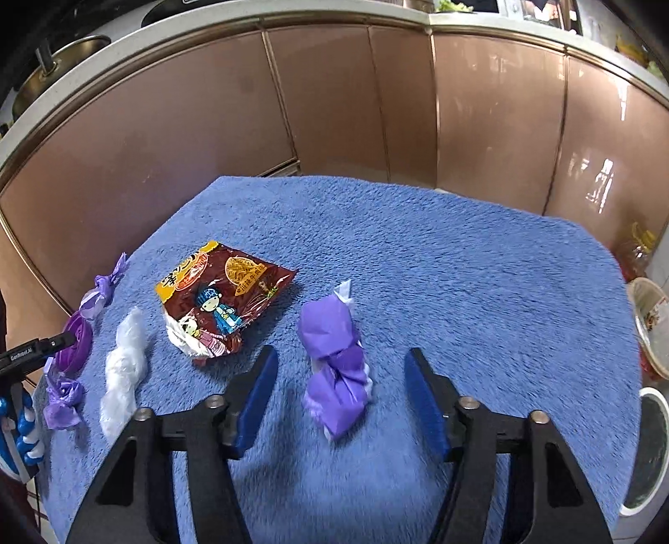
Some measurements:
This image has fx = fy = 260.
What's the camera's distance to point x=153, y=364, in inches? 6.3
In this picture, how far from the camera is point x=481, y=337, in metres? 0.134
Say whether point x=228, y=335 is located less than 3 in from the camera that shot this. no
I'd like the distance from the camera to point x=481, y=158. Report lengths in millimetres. 717
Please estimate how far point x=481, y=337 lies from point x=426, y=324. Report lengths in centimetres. 3.5
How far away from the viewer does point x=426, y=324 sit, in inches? 5.8
